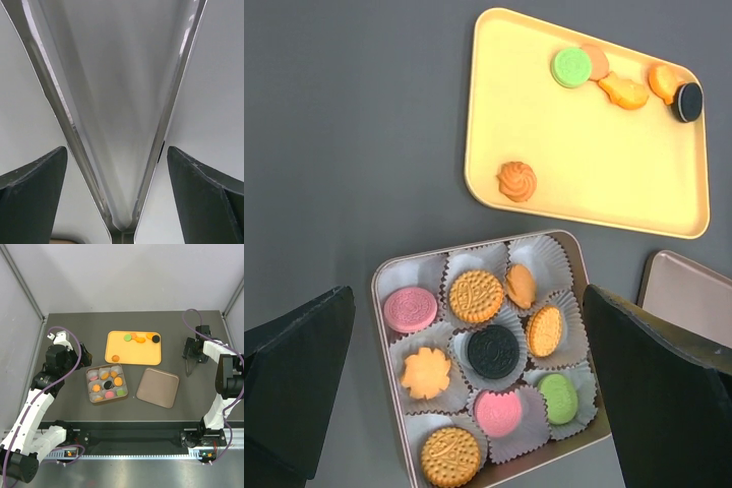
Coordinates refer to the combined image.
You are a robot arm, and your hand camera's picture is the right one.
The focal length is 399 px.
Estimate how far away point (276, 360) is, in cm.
9.3
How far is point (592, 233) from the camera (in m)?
0.427
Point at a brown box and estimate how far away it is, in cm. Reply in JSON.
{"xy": [395, 411], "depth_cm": 29.3}
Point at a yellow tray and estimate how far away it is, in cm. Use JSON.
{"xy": [592, 151], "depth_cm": 44.2}
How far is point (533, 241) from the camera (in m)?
0.382
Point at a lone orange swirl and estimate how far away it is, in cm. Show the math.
Location: (519, 180)
Endpoints: (516, 162), (516, 202)
Apparent span = 202 - 162 = 40 px
True span: about 4.0 cm
Depth = focal length * true span / apparent span = 399 * 4.0 / 40 = 39.9 cm
